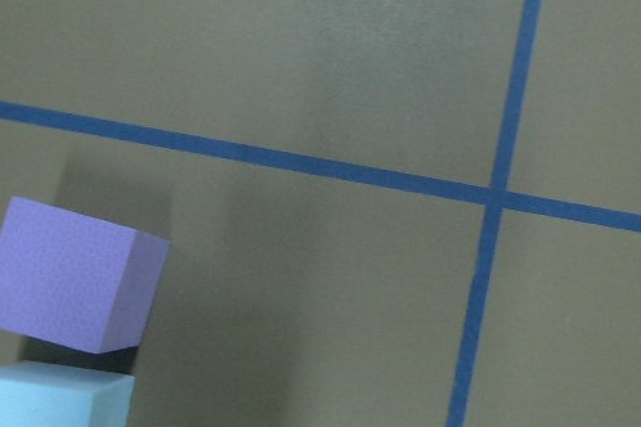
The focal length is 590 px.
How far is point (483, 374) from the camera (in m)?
0.34
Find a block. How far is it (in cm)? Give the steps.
Location: (72, 278)
Edges: (53, 341), (88, 216)
Size in the image = √((88 − 53)² + (341 − 216)²) = 130 px
True size ≈ 6.0 cm
Depth = focal length × true size ÷ size in the image = 590 × 6.0 ÷ 130 = 27.2 cm
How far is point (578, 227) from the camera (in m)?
0.35
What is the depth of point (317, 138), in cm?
34.6
